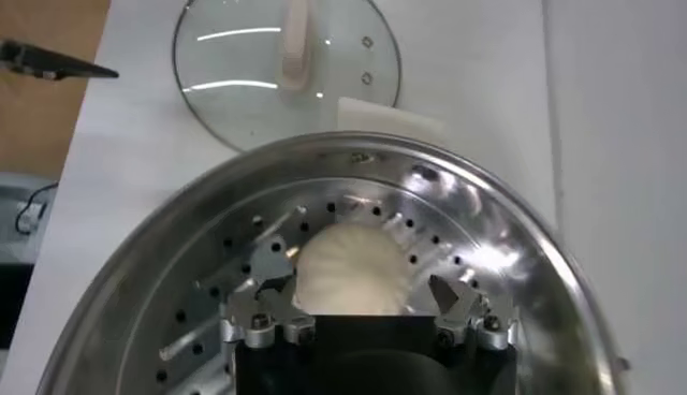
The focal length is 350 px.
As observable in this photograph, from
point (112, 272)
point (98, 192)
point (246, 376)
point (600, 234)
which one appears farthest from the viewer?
point (600, 234)

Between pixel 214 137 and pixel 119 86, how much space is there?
0.121 meters

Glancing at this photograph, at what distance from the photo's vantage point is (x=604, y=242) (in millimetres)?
451

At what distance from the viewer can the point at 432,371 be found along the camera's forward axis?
12.6 cm

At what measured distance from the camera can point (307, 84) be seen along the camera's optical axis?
0.443 metres

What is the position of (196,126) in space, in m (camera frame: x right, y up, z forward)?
(-0.174, 0.084, 0.406)

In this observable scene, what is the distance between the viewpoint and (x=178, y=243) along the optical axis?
0.829ft

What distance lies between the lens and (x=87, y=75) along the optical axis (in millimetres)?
244

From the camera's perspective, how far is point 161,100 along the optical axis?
1.326ft

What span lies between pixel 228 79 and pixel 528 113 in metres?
0.418

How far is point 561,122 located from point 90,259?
611 mm

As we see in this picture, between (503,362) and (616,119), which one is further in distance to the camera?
(616,119)

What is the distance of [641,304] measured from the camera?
44.2cm

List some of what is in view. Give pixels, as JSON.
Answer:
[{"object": "perforated tray", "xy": [472, 252]}]

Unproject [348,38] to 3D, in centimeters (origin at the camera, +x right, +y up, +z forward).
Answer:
(0.1, 21.6, 47.1)

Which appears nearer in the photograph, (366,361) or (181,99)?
(366,361)

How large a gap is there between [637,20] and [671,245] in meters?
0.332

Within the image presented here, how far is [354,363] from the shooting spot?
0.428 feet
